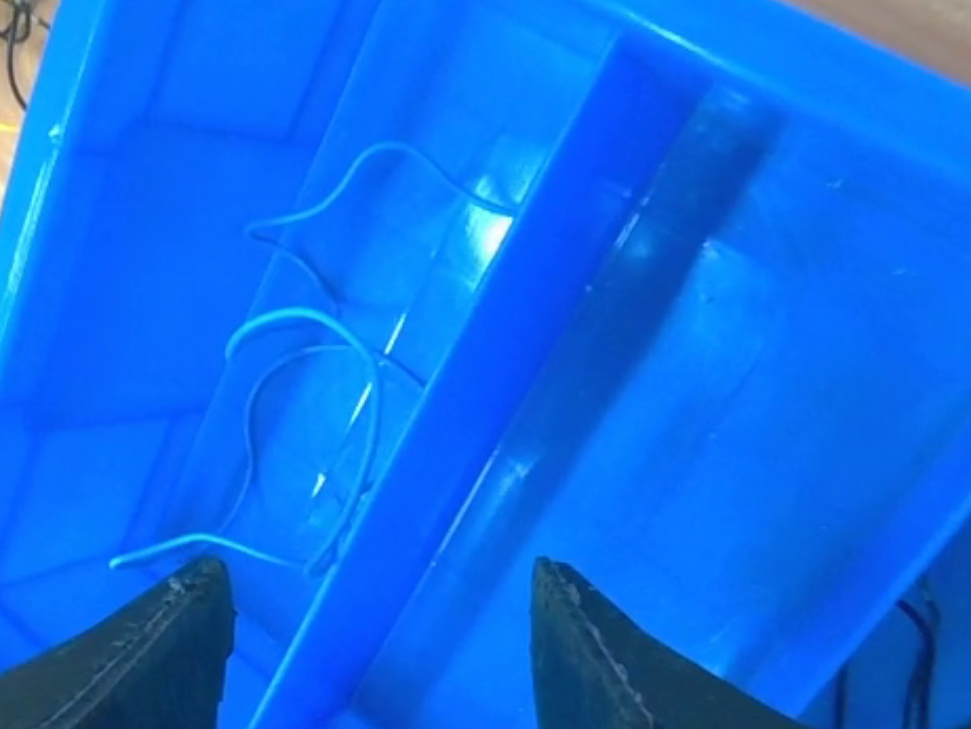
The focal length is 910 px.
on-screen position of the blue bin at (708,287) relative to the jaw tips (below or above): Above.
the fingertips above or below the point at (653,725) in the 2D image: Above.
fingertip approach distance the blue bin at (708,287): 3.0 inches.
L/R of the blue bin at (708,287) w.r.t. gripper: Right.
